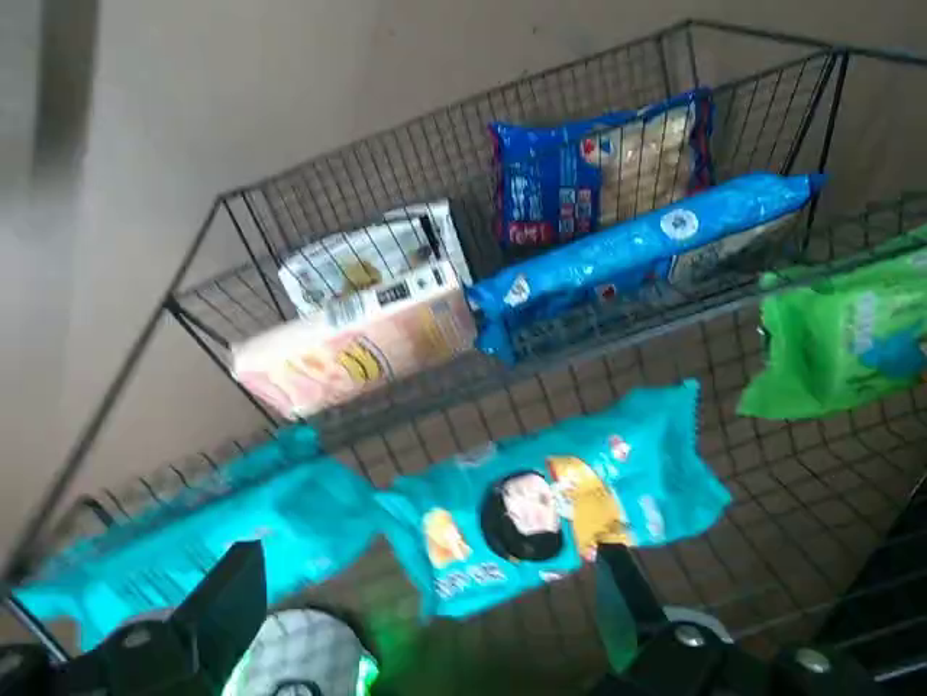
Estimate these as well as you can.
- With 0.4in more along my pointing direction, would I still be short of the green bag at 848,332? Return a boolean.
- true
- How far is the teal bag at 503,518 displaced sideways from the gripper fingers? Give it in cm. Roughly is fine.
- right by 2cm
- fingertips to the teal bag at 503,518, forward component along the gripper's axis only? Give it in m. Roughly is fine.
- 0.04m
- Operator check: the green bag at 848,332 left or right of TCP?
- right
